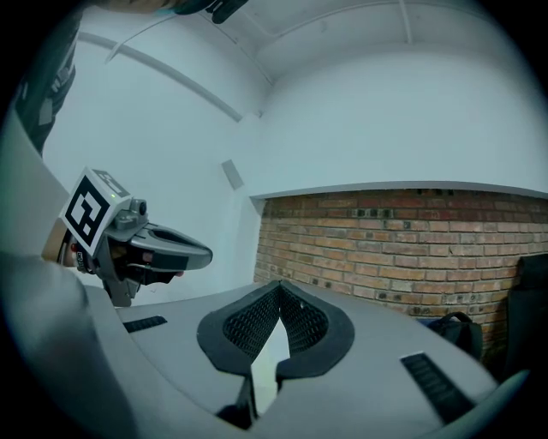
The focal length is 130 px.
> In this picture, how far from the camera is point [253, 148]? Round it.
Looks like 101 centimetres.
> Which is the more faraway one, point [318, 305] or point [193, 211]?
Looks like point [193, 211].
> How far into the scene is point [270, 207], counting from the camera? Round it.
103 centimetres or so.
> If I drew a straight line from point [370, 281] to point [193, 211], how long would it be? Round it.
It comes to 113 centimetres.
